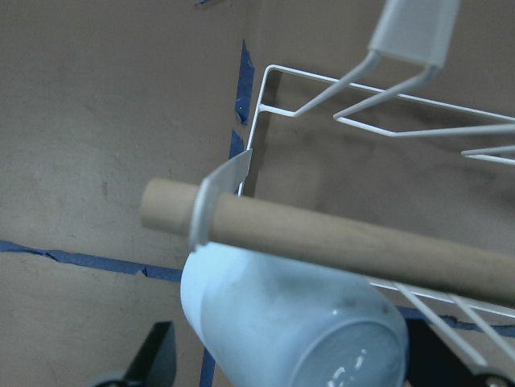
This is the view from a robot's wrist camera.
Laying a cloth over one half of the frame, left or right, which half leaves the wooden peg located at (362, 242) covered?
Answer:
right
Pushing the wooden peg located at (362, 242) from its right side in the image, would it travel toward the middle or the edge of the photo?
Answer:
the middle
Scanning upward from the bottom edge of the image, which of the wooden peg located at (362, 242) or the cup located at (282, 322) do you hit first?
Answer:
the cup
